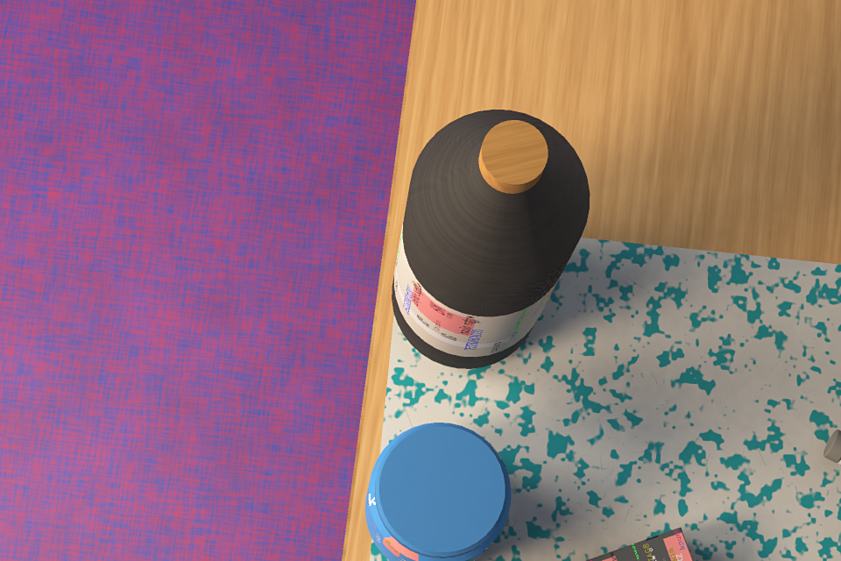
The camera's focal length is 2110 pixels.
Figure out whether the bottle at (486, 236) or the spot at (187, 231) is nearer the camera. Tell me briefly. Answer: Closer: the bottle at (486, 236)
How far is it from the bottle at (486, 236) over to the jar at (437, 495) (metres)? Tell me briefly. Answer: Best guess: 0.19 m.
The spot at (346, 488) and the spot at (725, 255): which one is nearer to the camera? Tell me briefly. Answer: The spot at (725, 255) is nearer the lens.
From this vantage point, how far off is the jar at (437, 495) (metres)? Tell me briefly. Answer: Approximately 1.12 m.
